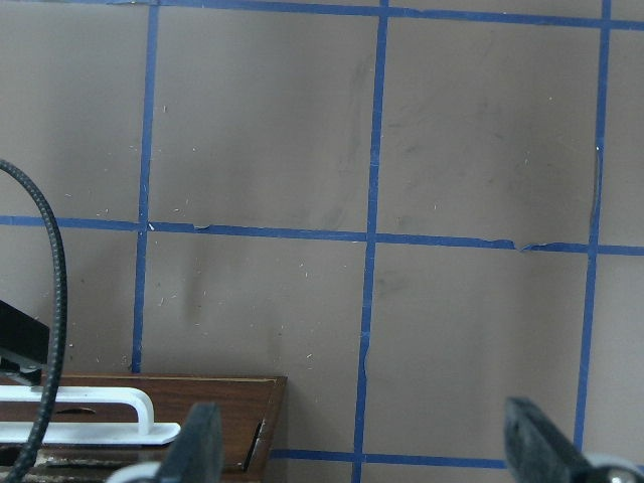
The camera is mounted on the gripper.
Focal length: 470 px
Q1. Who's closer to the camera, the point at x=31, y=352 or the point at x=188, y=359?
A1. the point at x=31, y=352

Q2. What's the camera depth reading for the point at x=544, y=331?
A2. 50.5 centimetres

Q3. Need depth of the point at x=186, y=308 from the camera.
A3. 50.2 centimetres

Q4. Work out how far the point at x=47, y=183 is from the point at x=31, y=352.
A4. 24.8 centimetres

Q5. Give the 3D distance separating the point at x=186, y=308 and the point at x=165, y=179.
A5. 14.0 centimetres

Q6. What's the distance to the point at x=165, y=179 from the camera position?
A6. 49.8 centimetres

Q7. Estimate depth: the point at x=610, y=231.
A7. 50.2 centimetres

Q8. The point at x=47, y=183 is less than 100 centimetres from camera, true?
A8. yep

